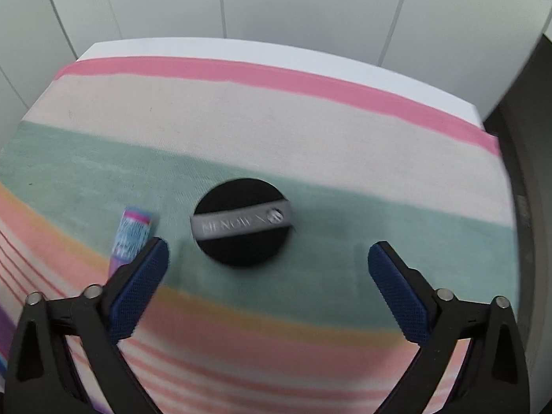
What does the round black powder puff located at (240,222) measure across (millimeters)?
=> 53 millimeters
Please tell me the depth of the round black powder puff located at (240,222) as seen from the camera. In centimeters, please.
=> 12.4 centimeters
